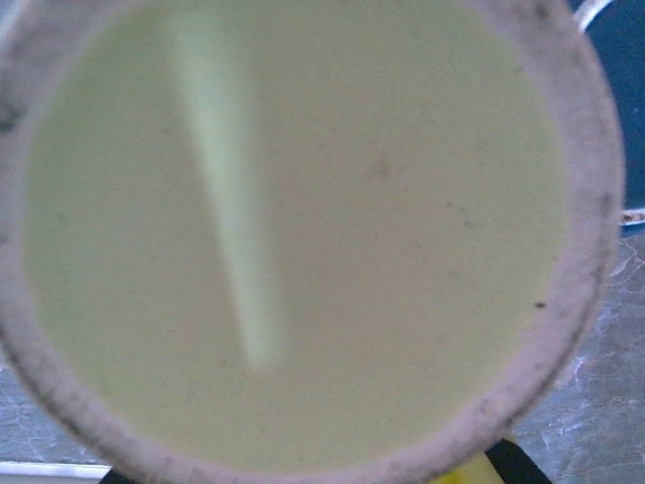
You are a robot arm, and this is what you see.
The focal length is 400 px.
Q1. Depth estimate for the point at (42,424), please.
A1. 0.198 meters from the camera.

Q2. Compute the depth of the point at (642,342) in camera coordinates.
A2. Around 0.248 meters.

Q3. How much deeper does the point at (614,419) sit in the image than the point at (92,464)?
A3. Roughly 0.055 meters.

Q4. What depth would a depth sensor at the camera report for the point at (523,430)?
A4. Estimated at 0.253 meters.

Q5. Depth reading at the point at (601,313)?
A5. The camera is 0.236 meters from the point at (601,313).

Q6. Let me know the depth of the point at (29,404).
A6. About 0.193 meters from the camera.

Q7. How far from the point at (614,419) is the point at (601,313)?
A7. Roughly 0.087 meters in a straight line.

